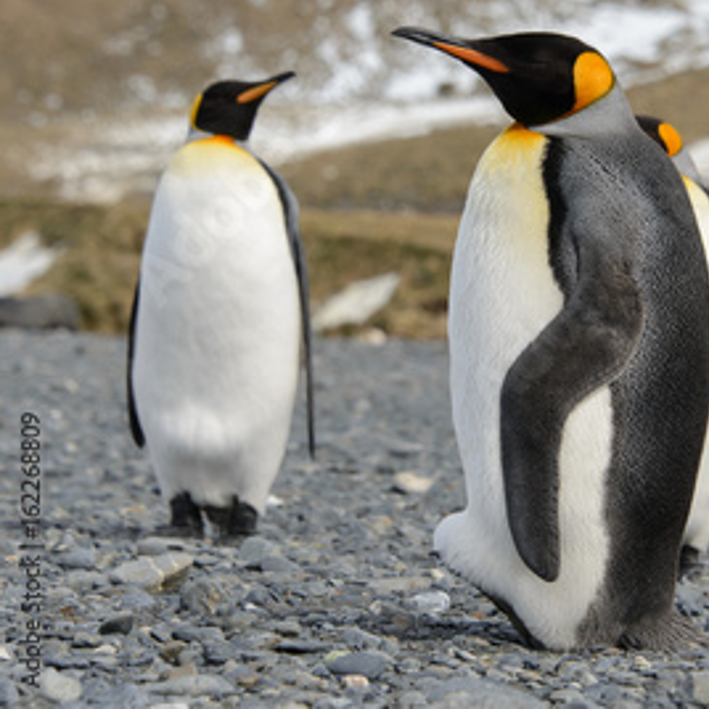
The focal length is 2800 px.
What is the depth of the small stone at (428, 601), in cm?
706.6
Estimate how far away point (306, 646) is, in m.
5.719
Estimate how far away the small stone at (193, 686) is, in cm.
503.1
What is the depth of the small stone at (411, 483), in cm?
1207.8
